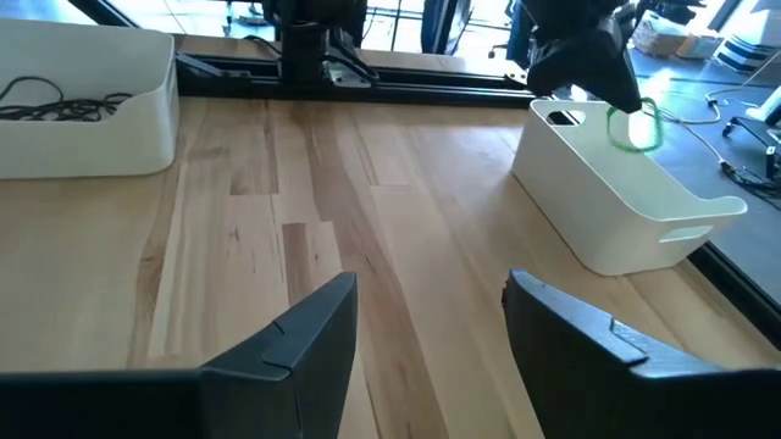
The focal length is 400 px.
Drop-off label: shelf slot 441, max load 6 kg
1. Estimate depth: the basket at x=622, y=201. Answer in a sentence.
The distance from the camera to the basket at x=622, y=201 is 0.324m.
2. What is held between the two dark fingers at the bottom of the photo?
Nothing
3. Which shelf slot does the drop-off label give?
The label gives shelf slot 441.
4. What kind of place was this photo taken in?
It looks like an indoor workspace with robot equipment and a floor strewn with cables.
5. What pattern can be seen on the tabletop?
Wood grain in light and dark strips
